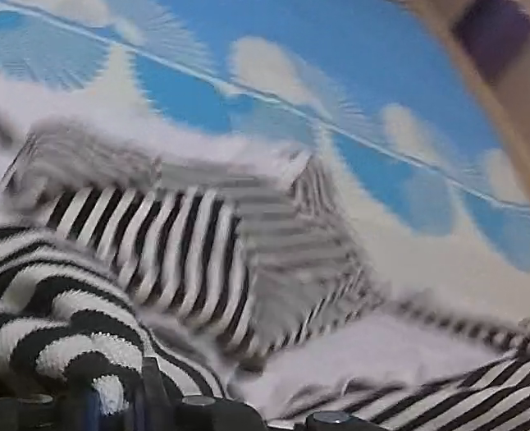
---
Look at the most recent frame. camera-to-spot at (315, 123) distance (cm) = 81.5
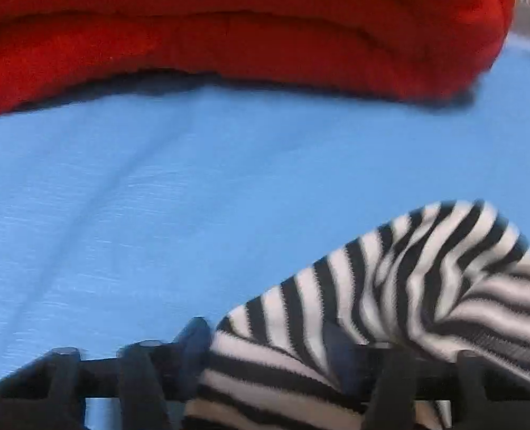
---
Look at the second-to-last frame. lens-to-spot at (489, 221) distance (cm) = 99.7
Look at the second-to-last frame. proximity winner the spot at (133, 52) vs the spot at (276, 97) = spot at (133, 52)
